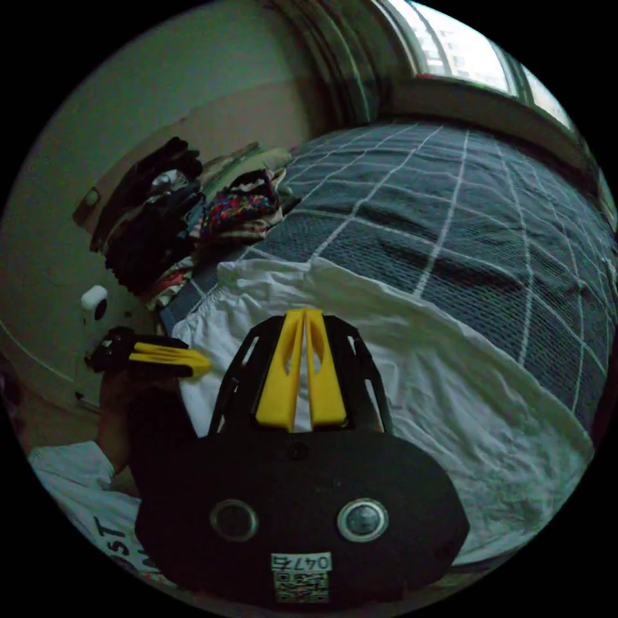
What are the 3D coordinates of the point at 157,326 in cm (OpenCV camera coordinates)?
(-59.4, 4.3, 55.6)

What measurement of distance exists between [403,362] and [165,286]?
0.759 metres

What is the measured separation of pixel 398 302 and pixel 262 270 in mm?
259

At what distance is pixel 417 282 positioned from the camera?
293 millimetres

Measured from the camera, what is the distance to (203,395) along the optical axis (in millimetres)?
286

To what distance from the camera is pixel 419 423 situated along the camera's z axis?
188mm

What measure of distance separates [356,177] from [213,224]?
0.524 m

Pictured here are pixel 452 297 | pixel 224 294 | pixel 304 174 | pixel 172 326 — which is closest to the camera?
pixel 452 297

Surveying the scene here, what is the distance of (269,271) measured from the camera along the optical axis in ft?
1.134

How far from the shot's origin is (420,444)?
0.559 feet

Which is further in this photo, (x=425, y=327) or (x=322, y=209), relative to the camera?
(x=322, y=209)

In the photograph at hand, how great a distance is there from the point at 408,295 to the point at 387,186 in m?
0.447

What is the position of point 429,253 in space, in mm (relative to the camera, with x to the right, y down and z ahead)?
(241, -123, 307)

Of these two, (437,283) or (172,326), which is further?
(172,326)

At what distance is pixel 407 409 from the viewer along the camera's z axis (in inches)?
7.99

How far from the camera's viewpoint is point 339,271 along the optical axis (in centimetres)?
27.7

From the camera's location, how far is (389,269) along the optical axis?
0.325 meters

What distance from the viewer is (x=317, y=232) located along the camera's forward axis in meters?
0.444

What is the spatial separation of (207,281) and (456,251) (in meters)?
0.663

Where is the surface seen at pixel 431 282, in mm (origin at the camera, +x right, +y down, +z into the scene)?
(221, -58, 283)

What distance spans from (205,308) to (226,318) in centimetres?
7.6

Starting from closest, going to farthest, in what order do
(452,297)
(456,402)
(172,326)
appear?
(456,402) < (452,297) < (172,326)

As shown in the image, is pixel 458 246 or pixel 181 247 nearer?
pixel 458 246
